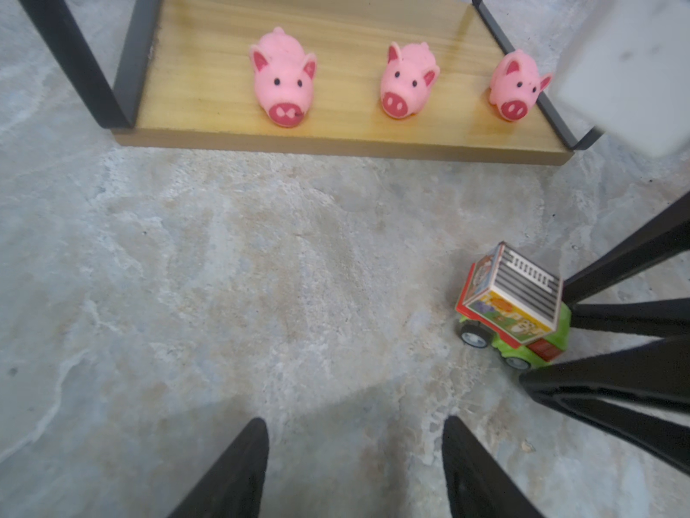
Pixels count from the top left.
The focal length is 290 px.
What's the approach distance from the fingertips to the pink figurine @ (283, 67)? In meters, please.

0.108 m in the pointing direction.

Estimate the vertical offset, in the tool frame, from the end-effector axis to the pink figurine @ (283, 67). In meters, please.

The gripper should go 0.105 m up.

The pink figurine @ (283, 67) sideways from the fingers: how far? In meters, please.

Probably 0.034 m to the left.

